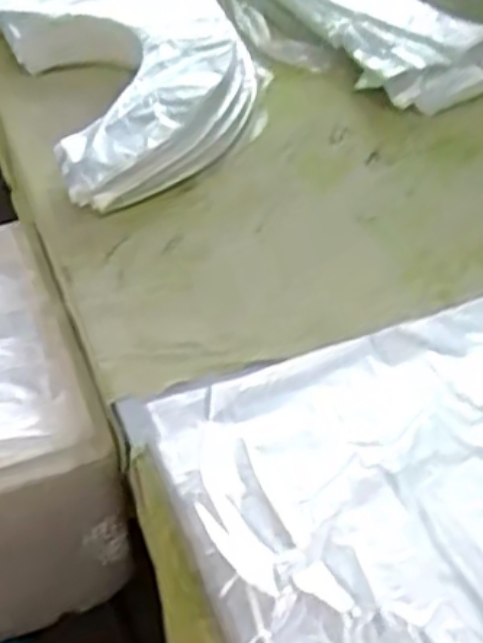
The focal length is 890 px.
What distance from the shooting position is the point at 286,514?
1.304 feet

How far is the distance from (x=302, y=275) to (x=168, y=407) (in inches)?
5.82

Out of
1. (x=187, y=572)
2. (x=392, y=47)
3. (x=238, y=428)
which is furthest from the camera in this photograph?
(x=392, y=47)

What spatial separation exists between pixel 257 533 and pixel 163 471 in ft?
0.212

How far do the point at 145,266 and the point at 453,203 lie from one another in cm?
20.6

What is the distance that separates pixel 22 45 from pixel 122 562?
45.9cm

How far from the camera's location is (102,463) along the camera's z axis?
53.2cm

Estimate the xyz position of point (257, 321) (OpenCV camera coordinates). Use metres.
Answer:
(0.009, 0.000, 0.522)

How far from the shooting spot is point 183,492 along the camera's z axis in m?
0.415

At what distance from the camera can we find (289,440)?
42.8cm

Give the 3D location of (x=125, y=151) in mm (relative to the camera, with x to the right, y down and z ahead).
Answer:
(-81, -118, 615)

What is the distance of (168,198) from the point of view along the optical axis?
0.633 m

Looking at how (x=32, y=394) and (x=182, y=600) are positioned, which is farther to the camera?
(x=32, y=394)

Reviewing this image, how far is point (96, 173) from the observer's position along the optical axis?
60.6 centimetres

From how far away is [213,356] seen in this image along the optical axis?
499 mm

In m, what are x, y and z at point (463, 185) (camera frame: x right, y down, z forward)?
(0.151, -0.093, 0.604)

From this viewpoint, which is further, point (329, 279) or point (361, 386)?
point (329, 279)

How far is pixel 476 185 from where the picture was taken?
0.600m

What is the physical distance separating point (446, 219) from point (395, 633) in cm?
29.9

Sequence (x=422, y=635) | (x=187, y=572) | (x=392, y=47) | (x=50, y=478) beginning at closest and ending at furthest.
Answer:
(x=422, y=635)
(x=187, y=572)
(x=50, y=478)
(x=392, y=47)

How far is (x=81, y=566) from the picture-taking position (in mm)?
583

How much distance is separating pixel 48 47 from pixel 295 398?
486mm

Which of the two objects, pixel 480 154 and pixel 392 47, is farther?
pixel 392 47
